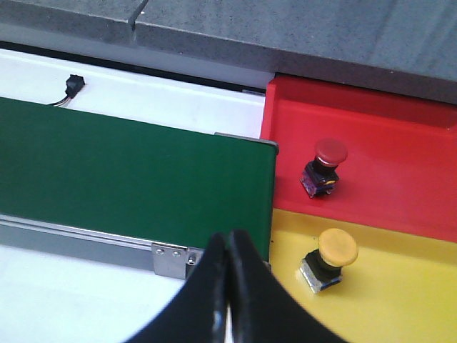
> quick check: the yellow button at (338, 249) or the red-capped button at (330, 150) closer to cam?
the yellow button
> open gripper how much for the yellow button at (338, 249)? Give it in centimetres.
3.7 cm
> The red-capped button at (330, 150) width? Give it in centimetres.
3.6 cm
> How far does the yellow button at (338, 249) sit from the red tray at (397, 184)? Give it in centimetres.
20.9 cm
